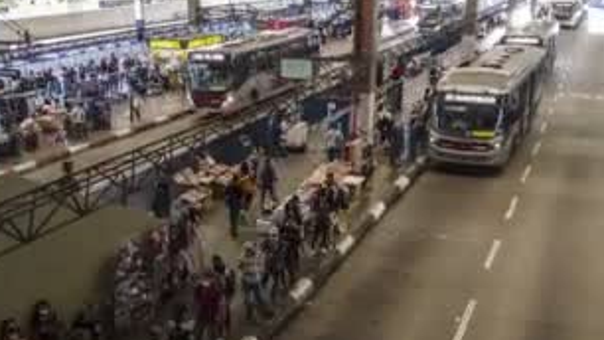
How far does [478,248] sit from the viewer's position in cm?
1902

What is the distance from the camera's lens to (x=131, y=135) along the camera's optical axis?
30650 millimetres

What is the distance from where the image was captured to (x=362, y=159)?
24185mm

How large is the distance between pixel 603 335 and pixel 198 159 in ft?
44.3

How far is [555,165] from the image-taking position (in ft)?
89.0

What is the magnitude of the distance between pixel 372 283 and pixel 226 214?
600cm

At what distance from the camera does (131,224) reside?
48.0ft

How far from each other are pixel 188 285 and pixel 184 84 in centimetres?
2382

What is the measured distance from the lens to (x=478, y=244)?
1929cm

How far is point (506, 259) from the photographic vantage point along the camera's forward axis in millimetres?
18212

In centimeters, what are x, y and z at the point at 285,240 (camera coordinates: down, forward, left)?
(147, 1616, 35)

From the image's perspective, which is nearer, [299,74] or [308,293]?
[308,293]

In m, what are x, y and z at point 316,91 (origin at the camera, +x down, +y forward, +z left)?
(-3.31, 33.70, -0.63)

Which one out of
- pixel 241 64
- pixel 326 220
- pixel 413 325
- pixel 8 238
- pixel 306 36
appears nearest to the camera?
pixel 8 238

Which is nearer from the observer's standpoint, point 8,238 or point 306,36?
point 8,238

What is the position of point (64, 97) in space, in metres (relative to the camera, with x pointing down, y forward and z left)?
(-3.28, 35.81, 10.92)

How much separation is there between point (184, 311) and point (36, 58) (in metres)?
33.2

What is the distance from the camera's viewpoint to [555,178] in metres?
25.3

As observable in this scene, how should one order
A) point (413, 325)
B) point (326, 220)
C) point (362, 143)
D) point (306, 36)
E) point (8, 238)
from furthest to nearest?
1. point (306, 36)
2. point (362, 143)
3. point (326, 220)
4. point (413, 325)
5. point (8, 238)

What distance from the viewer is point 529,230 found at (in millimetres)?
20298

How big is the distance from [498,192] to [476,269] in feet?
22.1

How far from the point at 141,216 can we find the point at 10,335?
13.4ft

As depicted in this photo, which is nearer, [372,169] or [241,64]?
[372,169]
